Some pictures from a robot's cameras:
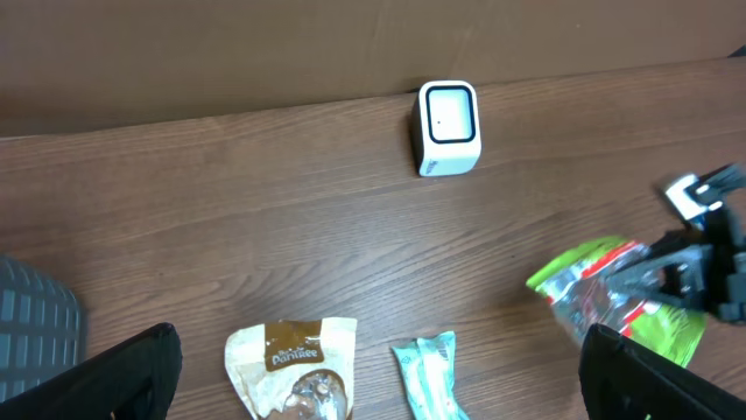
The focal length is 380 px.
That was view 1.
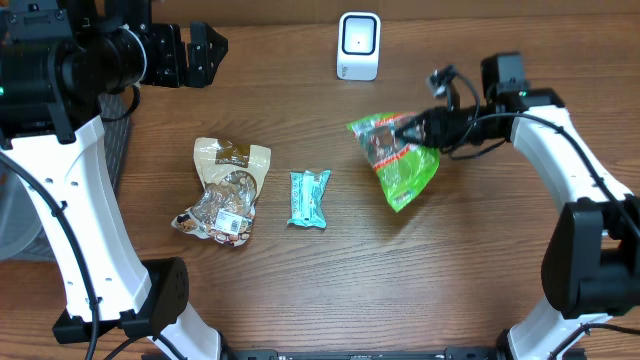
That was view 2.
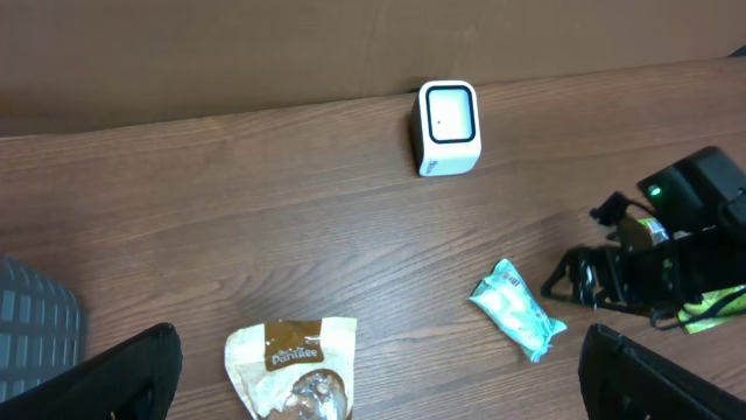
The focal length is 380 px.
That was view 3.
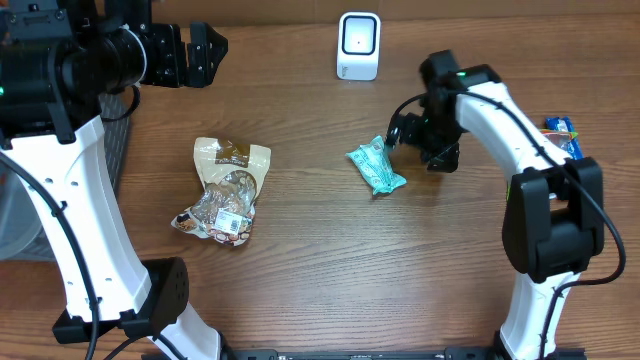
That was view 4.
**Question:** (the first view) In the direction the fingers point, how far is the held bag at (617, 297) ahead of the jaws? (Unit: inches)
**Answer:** 9.2 inches

